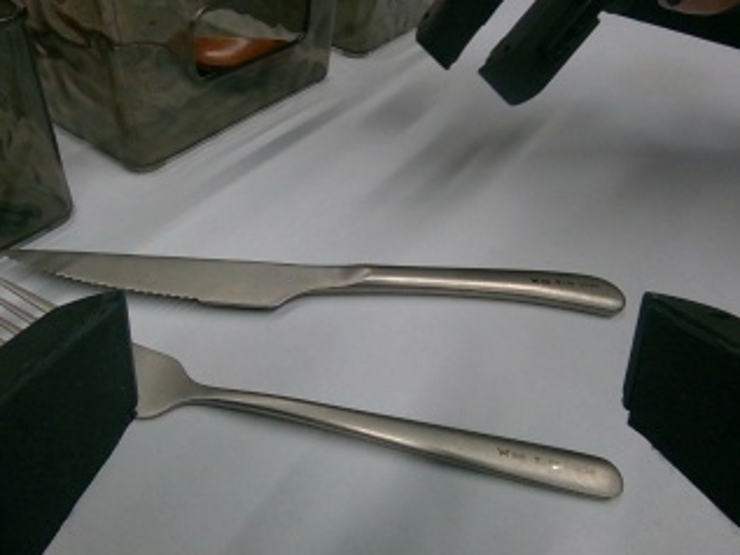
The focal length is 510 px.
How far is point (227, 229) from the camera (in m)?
0.209
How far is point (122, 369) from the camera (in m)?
0.081
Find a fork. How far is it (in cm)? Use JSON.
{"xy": [559, 467], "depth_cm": 15.2}
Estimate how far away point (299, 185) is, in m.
0.236
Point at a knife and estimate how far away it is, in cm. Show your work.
Location: (236, 283)
Edges: (60, 275), (625, 299)
Span in pixels = √((625 − 60)² + (299 − 275)²) = 566 px
Physical span ≈ 21.7 cm
Depth = focal length × physical span / span in pixels = 510 × 21.7 / 566 = 19.6 cm
